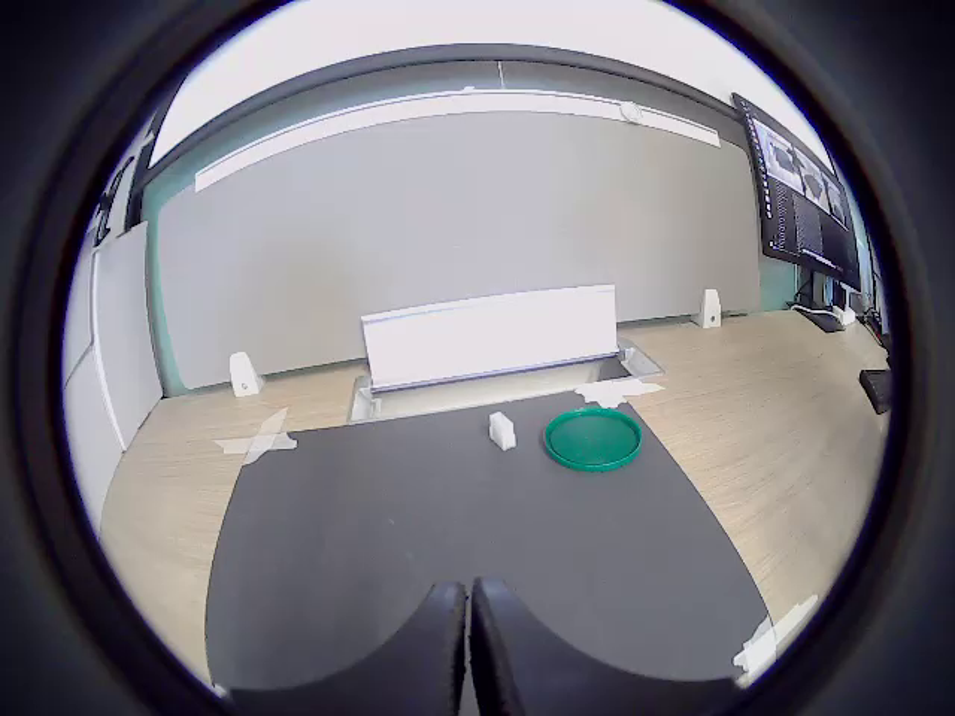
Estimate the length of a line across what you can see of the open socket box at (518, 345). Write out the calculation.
Physical span ≈ 31.4 cm
Endpoints: (369, 367), (617, 331)
Apparent span = √((617 − 369)² + (367 − 331)²) = 251 px
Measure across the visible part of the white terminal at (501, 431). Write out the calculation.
Physical span ≈ 3.4 cm
Endpoints: (498, 411), (505, 451)
Apparent span = √((505 − 498)² + (451 − 411)²) = 41 px
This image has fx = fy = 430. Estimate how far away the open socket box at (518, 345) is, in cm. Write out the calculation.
Distance = focal length × physical span ÷ apparent span = 430 × 31.4 ÷ 251 = 53.8 cm
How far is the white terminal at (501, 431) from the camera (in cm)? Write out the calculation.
Distance = focal length × physical span ÷ apparent span = 430 × 3.4 ÷ 41 = 35.7 cm
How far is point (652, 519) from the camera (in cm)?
25.5
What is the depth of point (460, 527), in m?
0.277
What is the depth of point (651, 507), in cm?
26.6
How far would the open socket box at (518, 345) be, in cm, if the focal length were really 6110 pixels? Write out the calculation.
Distance = focal length × physical span ÷ apparent span = 6110 × 31.4 ÷ 251 = 764.4 cm
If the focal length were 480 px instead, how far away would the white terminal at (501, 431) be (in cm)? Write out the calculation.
Distance = focal length × physical span ÷ apparent span = 480 × 3.4 ÷ 41 = 39.8 cm
